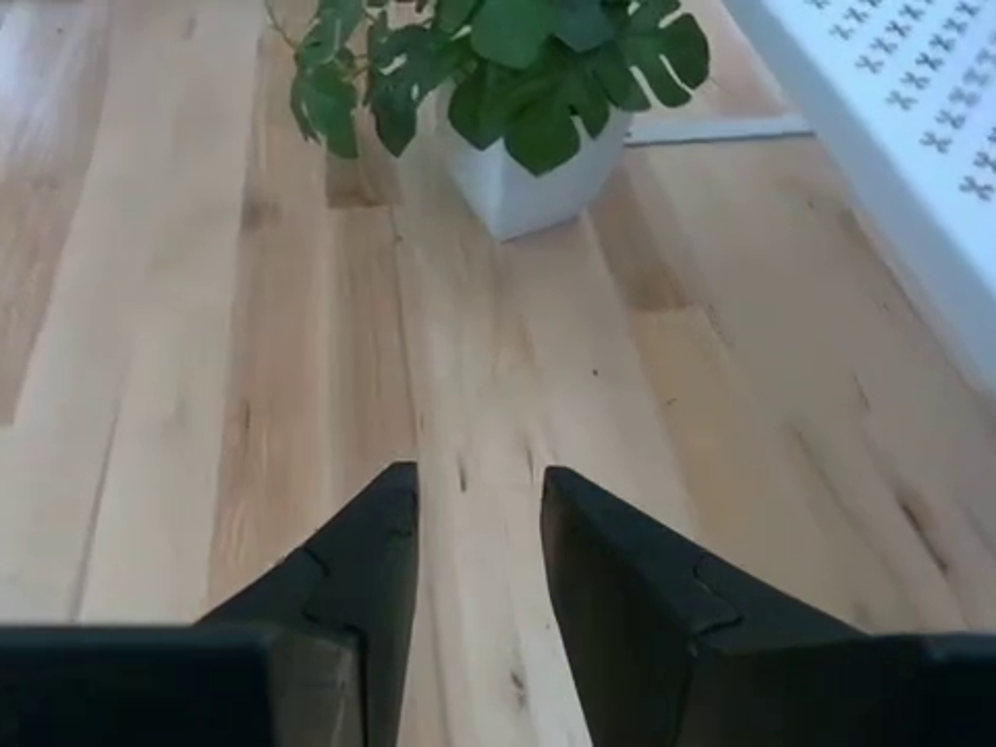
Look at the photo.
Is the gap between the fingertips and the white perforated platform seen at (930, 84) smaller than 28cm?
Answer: Yes
